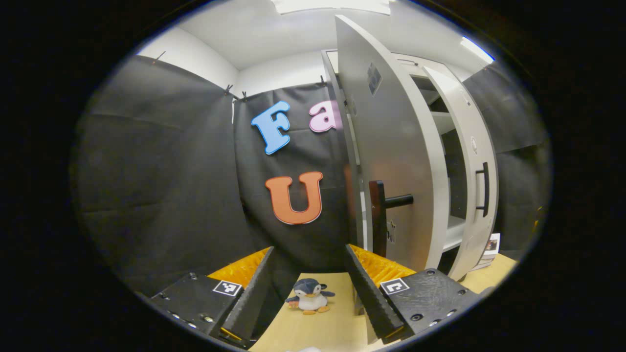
- depth of the spot at pixel (288, 215)
Answer in a sentence.
- Measured from the camera, the spot at pixel (288, 215) is 35.8 in away.
- Depth estimate for the spot at pixel (306, 263), please. Answer in a sentence.
- The spot at pixel (306, 263) is at a depth of 35.8 in.
- quick q: the spot at pixel (293, 157) under 30 in from the cam?
- No
- Measure how far the spot at pixel (306, 263) and the spot at pixel (182, 145) are from each other. Answer in a sentence.
- Taking depth into account, the spot at pixel (306, 263) and the spot at pixel (182, 145) are 41.3 in apart.
